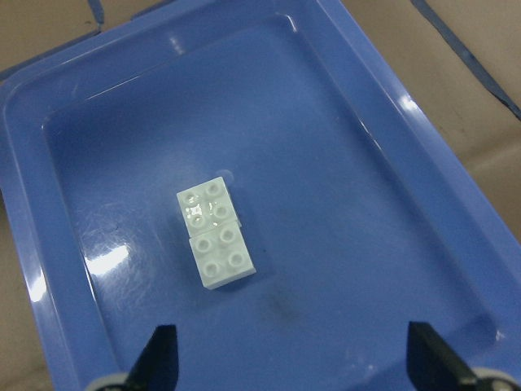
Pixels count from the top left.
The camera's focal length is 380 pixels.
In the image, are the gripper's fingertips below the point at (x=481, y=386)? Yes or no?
No.

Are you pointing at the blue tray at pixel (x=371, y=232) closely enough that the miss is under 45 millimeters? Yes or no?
no

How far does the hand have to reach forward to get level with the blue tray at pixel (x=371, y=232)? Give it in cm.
9.2 centimeters more.

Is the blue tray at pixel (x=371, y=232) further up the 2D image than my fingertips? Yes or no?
Yes.

